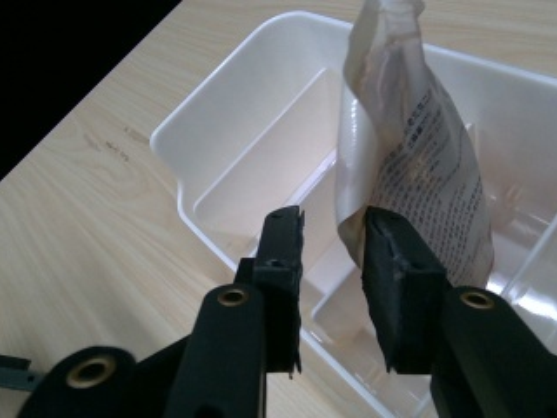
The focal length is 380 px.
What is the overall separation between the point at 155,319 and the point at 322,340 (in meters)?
0.144

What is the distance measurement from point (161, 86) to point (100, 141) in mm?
89

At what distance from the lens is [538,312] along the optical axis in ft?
0.605

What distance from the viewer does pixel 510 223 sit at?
8.19 inches

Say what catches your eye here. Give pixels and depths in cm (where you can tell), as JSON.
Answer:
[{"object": "white tray", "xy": [214, 112], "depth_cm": 24.1}, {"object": "packet", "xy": [420, 148]}]

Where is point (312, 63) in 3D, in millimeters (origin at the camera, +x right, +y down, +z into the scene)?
(23, -97, 250)

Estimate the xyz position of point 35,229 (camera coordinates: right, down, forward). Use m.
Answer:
(-0.241, 0.020, 0.385)

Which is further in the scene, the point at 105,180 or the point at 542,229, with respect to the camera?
the point at 105,180

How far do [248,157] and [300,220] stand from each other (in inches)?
5.50

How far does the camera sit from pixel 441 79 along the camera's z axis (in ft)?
0.591

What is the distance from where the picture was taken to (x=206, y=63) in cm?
41.0

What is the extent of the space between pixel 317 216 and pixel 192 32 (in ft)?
1.135

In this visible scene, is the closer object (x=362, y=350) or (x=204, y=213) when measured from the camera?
(x=362, y=350)

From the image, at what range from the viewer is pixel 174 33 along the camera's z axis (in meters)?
0.469

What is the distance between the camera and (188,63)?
0.423m

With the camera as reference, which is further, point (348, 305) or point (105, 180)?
point (105, 180)

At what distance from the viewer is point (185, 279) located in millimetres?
283

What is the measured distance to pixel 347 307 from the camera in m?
0.184
